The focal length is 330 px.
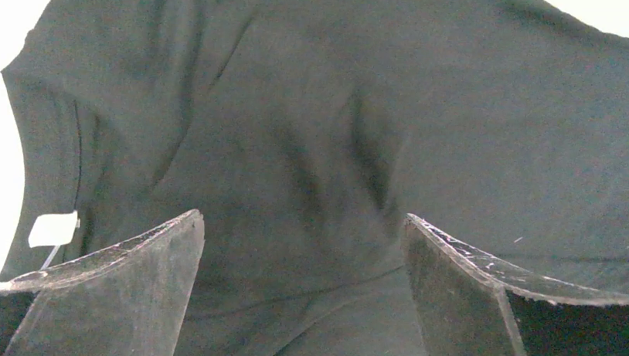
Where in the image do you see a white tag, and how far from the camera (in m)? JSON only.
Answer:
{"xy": [53, 228], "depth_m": 0.178}

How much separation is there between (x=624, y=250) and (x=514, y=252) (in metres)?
0.174

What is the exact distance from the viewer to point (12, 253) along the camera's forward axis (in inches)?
6.84

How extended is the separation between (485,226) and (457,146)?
8.0 centimetres

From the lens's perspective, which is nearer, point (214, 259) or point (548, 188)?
point (214, 259)

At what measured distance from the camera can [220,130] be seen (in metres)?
0.201

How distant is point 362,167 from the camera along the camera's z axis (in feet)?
0.780

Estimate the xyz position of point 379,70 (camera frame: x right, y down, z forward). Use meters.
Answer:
(0.045, -0.074, 0.230)

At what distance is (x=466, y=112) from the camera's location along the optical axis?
262mm

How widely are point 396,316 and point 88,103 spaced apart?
25.8 centimetres

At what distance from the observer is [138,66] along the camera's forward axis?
0.181 m

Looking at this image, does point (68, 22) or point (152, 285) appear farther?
point (68, 22)

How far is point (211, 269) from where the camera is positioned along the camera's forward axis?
0.210m

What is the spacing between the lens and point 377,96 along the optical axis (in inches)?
9.17

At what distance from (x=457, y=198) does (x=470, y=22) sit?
0.446 ft

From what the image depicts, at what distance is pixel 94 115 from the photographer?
17.8 centimetres

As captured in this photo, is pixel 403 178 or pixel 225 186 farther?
pixel 403 178

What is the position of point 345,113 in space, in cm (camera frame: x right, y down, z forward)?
(2.1, -4.4, 22.7)
